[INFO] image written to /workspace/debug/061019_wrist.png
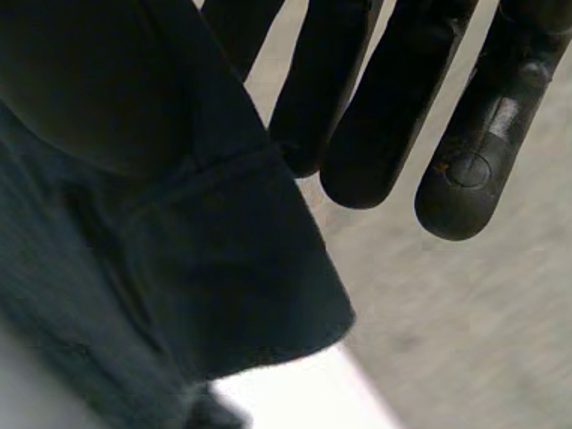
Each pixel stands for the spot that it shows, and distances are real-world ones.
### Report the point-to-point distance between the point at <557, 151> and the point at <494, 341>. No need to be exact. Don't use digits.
twenty-three centimetres

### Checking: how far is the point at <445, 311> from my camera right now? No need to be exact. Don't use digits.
seventy-two centimetres

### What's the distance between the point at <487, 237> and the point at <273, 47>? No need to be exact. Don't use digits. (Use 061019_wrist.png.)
thirty-eight centimetres

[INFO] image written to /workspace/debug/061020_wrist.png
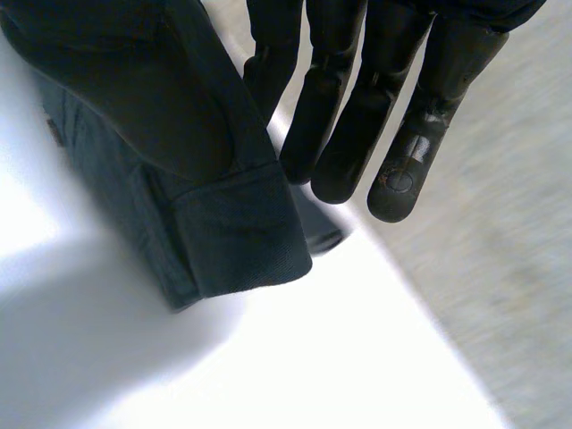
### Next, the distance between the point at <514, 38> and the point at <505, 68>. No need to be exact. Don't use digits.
four centimetres

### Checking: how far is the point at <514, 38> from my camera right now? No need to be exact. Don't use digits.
fifty centimetres

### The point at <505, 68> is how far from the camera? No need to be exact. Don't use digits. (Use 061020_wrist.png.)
fifty-one centimetres

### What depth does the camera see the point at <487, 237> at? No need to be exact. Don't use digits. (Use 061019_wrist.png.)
sixty-nine centimetres

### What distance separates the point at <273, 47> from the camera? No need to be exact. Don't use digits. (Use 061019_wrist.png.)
eighty-two centimetres

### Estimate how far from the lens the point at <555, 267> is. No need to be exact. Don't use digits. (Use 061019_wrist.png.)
sixty-six centimetres

